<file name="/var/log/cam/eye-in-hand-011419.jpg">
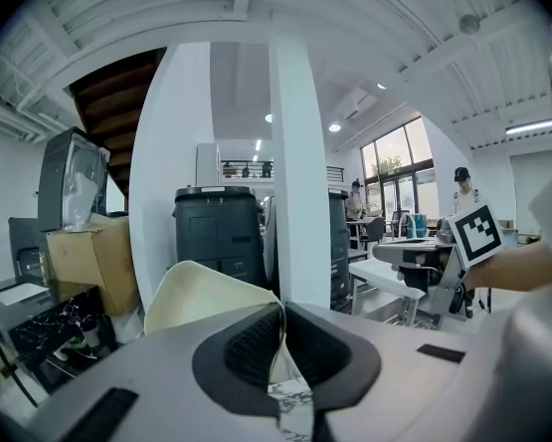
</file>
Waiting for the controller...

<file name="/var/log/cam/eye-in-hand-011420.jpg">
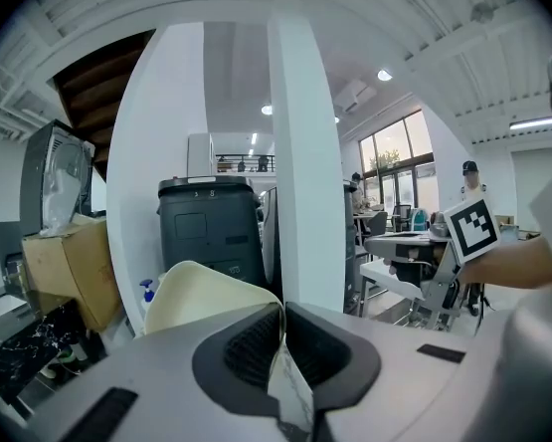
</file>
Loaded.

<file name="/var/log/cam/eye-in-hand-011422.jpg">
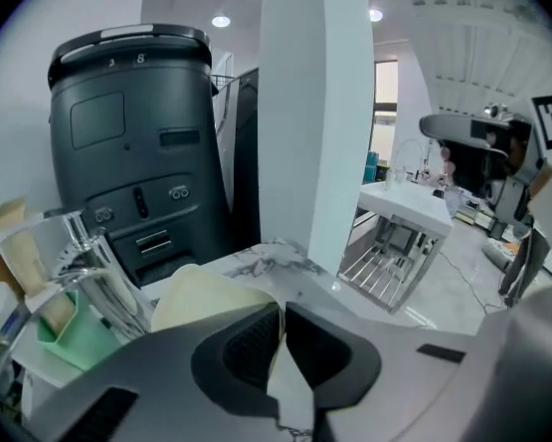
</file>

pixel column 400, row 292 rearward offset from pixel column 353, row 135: 52.8cm
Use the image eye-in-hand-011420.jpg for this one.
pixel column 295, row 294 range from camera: 54.4cm
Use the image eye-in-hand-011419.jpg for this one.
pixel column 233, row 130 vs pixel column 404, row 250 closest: pixel column 404, row 250
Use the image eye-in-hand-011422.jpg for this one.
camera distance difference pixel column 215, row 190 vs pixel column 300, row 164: 20.1cm
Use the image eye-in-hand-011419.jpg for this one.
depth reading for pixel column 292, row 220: 65.0cm
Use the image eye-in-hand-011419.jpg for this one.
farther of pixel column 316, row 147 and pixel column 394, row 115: pixel column 394, row 115
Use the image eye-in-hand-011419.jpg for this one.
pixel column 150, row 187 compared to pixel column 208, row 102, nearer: pixel column 150, row 187
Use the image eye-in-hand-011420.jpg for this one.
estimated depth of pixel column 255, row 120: 479.6cm
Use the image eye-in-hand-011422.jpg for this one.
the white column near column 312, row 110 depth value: 24.0cm
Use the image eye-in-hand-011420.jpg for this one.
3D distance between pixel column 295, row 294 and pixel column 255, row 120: 579.5cm
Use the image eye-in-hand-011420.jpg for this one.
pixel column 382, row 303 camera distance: 105.2cm
